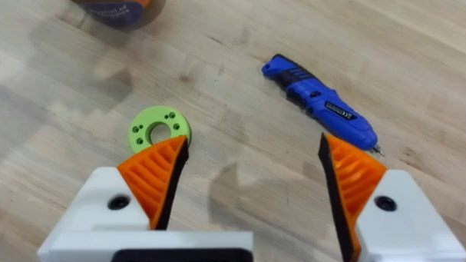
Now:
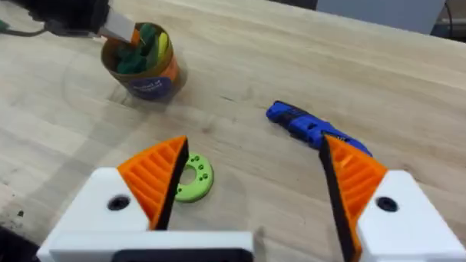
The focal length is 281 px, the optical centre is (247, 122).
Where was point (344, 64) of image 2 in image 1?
[365, 13]
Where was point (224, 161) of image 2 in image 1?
[205, 121]
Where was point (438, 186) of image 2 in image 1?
[437, 176]
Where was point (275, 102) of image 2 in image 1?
[276, 56]
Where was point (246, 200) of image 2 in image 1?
[227, 170]
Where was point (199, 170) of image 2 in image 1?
[175, 130]
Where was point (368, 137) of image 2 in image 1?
[375, 112]
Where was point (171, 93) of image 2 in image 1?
[143, 21]
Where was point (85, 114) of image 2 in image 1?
[28, 36]
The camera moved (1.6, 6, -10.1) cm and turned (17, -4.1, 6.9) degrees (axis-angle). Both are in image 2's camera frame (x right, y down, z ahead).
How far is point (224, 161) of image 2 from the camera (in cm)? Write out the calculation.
Match in image 1: (205, 121)
Lens distortion: small
Corrected for the turn = (205, 121) rotated by (-17, 4.1, -6.9) degrees = (229, 210)
Disparity in y = 210 - 161 = 49 px
Pixels from centre = 210 - 122 = 88 px
Depth = (focal length * move down - pixels from centre * move ahead) / disparity = (281 * 6 - 88 * (-10.1)) / 49 = (1686 - (-888.8)) / 49 = 2574.8 / 49 = 52.5 cm
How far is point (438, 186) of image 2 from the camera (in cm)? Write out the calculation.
Match in image 1: (437, 176)
Lens distortion: small
Corrected for the turn = (437, 176) rotated by (-17, 4.1, -6.9) degrees = (501, 247)
Disparity in x = 501 - 438 = 63 px
Pixels from centre = 501 - 247 = 254 px
Depth = (focal length * move right - pixels from centre * move ahead) / disparity = (281 * 1.6 - 254 * (-10.1)) / 63 = (449.6 - (-2565.4)) / 63 = 3015 / 63 = 47.9 cm
